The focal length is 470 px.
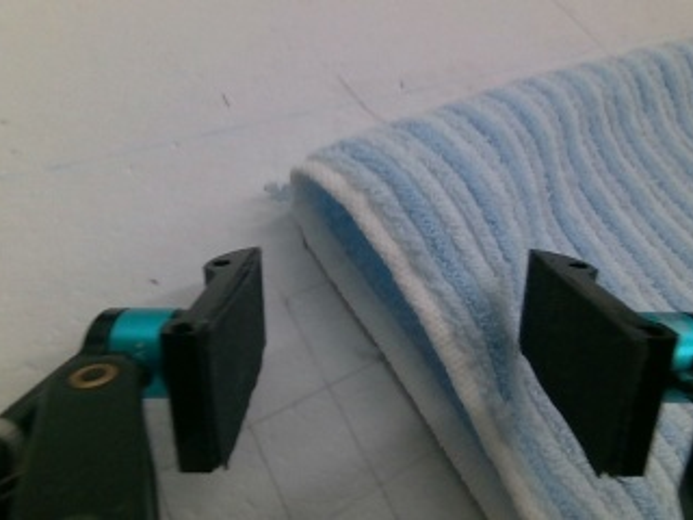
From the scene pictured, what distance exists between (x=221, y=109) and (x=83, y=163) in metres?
0.044

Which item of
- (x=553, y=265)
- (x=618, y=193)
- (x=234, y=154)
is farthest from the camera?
(x=618, y=193)

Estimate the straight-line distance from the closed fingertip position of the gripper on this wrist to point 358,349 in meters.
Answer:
0.017

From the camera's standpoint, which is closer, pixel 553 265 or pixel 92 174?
pixel 553 265

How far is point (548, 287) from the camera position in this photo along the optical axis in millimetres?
91

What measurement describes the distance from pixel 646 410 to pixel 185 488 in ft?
0.271

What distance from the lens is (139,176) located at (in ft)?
0.416

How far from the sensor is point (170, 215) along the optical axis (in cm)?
12.3

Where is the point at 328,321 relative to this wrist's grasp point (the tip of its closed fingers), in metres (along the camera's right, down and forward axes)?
(-0.015, 0.008, 0.004)

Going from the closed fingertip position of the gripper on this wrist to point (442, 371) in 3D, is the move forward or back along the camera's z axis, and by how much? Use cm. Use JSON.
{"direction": "back", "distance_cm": 1.8}

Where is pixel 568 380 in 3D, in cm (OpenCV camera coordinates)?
(4.0, 2.1, 8.3)

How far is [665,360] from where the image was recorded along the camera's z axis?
6.7 centimetres

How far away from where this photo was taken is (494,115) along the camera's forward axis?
0.159 metres

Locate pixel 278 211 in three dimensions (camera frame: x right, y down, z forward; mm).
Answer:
(-19, -14, 132)

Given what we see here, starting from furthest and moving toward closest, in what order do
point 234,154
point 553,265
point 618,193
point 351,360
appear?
point 618,193, point 234,154, point 351,360, point 553,265

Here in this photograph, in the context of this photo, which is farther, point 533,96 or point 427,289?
point 533,96

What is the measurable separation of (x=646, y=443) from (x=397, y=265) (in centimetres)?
5.2

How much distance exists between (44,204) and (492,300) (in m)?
0.110

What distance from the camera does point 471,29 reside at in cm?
20.7

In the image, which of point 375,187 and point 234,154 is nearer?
point 375,187

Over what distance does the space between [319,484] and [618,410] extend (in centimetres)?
6.0

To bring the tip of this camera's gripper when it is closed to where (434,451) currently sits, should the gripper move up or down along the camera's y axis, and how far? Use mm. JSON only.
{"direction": "down", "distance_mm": 36}

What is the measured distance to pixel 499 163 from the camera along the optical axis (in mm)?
143

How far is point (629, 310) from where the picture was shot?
7.7 centimetres

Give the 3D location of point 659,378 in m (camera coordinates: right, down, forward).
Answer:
(0.045, 0.017, 0.067)

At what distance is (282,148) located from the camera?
0.144m

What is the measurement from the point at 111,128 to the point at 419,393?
0.110m
